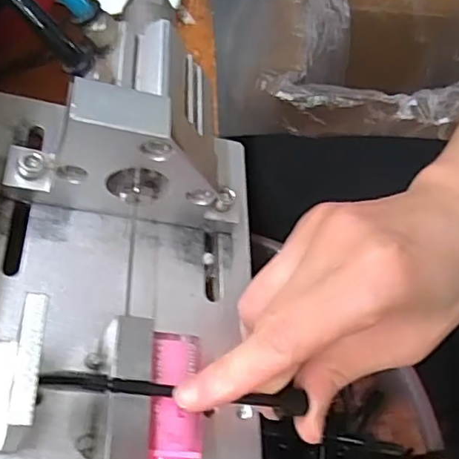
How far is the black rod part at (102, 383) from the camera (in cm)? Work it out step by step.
Opposite edges: (42, 374), (308, 405)
True size ≈ 9.4 cm
Apparent size = √((308 - 42)² + (405 - 374)²) = 268 px
Focal length ≈ 560 px
Depth = focal length × true size / apparent size = 560 × 9.4 / 268 = 19.6 cm
